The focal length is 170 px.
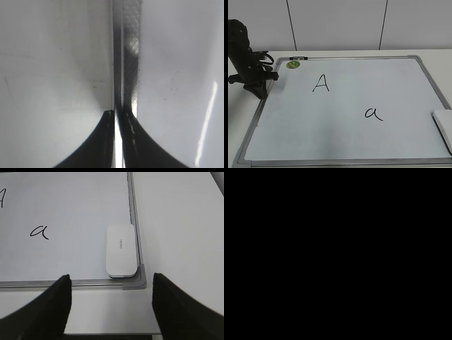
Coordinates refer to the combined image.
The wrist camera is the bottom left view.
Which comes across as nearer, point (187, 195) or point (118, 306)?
point (118, 306)

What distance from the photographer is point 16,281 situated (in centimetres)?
36.0

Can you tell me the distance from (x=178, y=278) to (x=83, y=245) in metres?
0.22

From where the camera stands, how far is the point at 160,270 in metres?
0.36

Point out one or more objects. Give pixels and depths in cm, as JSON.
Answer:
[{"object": "white eraser", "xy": [120, 250], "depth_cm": 35.3}]

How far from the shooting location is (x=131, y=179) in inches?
20.70

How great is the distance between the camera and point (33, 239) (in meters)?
0.42

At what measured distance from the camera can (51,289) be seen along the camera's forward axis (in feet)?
0.31

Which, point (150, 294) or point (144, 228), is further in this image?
point (144, 228)

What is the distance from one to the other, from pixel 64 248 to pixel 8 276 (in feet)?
0.42

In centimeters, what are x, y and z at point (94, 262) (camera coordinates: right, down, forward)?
(-4.0, 2.9, 37.4)

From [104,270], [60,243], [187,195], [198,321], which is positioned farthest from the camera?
[187,195]

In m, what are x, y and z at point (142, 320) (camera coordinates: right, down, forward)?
(0.053, 0.127, 0.308)

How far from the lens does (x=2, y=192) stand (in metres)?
0.54

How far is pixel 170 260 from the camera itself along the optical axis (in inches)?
14.57

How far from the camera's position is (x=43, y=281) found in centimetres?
35.5

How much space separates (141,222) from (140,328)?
24.8 centimetres

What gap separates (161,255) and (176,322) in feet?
1.01
